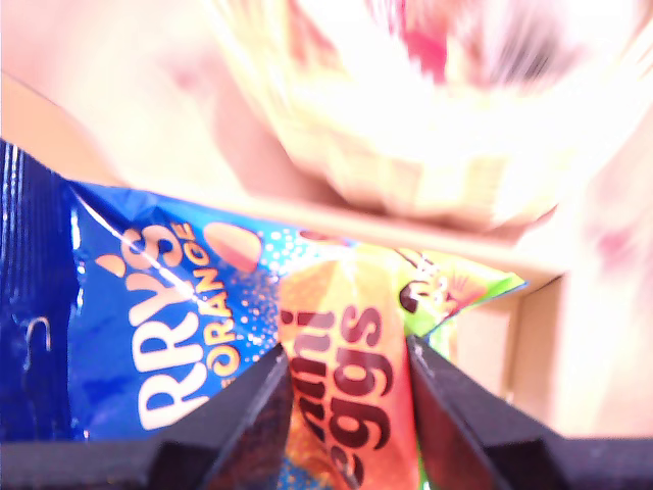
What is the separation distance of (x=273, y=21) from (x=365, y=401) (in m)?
0.120

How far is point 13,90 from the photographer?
0.302m

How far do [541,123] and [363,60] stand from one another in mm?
57

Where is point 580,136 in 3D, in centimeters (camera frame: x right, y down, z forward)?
(8.1, -3.7, 15.2)

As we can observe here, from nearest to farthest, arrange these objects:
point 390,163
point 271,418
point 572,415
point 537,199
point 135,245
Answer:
point 271,418, point 135,245, point 390,163, point 537,199, point 572,415

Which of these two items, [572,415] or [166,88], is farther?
[166,88]

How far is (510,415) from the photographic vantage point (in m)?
0.086

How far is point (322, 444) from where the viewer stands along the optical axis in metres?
0.113

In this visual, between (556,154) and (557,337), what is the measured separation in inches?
4.62

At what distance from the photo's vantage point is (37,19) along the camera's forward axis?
310mm

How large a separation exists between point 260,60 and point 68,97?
0.202 meters

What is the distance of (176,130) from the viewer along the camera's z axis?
28.5 cm

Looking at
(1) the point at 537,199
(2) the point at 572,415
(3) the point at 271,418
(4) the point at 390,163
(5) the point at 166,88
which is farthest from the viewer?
(5) the point at 166,88

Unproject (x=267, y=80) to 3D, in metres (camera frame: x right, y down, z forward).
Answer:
(-0.023, -0.060, 0.162)

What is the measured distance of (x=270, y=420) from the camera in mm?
103

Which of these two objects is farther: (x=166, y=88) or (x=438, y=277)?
(x=166, y=88)

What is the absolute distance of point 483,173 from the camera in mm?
162

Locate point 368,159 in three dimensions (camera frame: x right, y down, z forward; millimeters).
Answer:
(13, -33, 168)

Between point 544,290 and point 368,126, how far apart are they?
15.0cm

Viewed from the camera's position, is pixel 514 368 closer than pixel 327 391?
No

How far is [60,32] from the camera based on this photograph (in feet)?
1.005

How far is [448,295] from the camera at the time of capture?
115 millimetres

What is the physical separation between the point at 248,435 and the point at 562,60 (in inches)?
5.50
